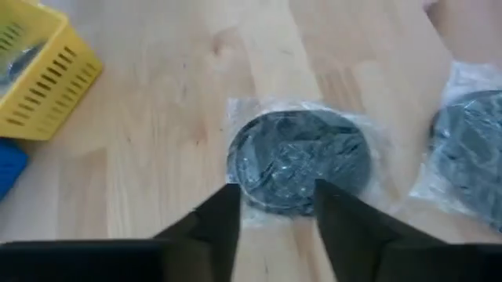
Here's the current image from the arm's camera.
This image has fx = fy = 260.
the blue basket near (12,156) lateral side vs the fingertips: left
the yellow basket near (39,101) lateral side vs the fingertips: left
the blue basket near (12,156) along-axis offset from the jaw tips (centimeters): 10.0
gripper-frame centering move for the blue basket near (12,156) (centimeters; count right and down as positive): (-21.5, 2.8)
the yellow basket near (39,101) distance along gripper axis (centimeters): 11.1
